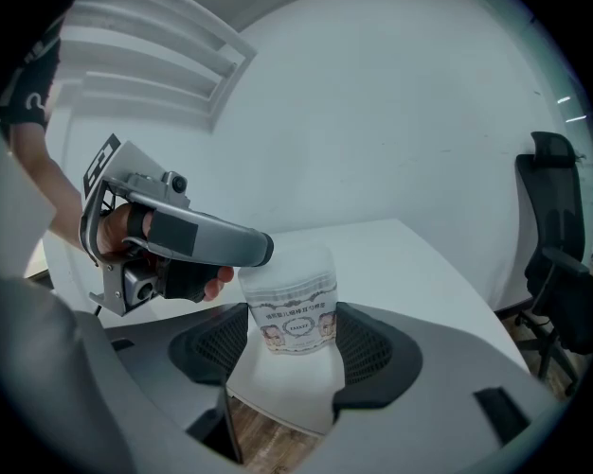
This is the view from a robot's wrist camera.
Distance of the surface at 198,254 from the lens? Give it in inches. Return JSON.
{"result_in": 3.0}

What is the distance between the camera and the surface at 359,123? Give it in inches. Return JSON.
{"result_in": 19.4}

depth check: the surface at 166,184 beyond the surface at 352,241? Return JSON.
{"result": false}

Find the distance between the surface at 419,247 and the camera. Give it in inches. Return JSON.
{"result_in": 10.0}

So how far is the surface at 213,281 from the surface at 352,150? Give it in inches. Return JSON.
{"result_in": 26.6}

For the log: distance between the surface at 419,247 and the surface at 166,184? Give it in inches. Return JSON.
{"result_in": 16.8}

